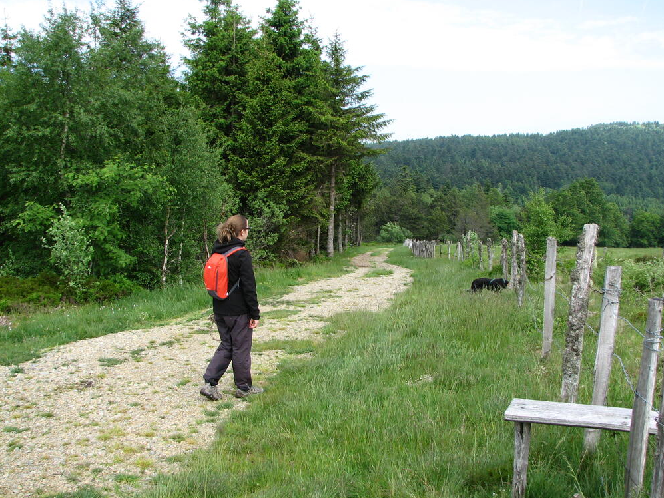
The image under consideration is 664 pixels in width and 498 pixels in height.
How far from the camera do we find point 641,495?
2.87m

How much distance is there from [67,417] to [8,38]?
20742 mm

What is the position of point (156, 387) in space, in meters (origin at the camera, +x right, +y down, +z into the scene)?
(-2.28, 1.80, 6.16)

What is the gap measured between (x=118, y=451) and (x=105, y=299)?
28.8 feet

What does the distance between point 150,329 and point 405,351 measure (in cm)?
544

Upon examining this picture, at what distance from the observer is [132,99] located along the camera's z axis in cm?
1519

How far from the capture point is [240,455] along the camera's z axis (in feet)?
13.7

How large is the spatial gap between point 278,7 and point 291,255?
1324cm

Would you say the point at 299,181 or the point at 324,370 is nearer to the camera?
the point at 324,370

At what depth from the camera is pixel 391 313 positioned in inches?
398

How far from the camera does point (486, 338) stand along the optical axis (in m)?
7.34

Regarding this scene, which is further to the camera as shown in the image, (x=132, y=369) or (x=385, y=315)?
(x=385, y=315)

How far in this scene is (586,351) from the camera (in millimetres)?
6674

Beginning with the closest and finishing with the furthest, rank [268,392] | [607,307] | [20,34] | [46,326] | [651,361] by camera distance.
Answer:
[651,361]
[607,307]
[268,392]
[46,326]
[20,34]

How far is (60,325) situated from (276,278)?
28.0 ft

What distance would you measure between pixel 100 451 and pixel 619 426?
13.8 feet

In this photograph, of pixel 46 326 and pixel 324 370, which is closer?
pixel 324 370

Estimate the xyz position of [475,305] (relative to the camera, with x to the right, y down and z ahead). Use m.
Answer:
(2.94, 1.15, 9.71)

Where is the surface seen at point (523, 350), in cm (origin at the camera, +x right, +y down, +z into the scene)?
(278, 147, 689)

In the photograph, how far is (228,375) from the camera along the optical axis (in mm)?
6774

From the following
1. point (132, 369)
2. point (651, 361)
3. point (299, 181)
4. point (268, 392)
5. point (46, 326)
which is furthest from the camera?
point (299, 181)

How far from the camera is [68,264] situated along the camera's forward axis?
1213cm

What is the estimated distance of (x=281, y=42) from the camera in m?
25.1
